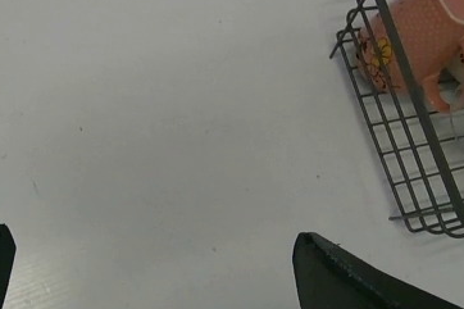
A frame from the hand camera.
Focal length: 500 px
> left/right distance from the fingertips to the pinkish mug at [431, 23]
[centimeters] Tell me briefly.
Looks like 21.4 cm right.
> Do I correct left or right to get aligned with the rack at [404, 191]? Tell me briefly.
Should be right.
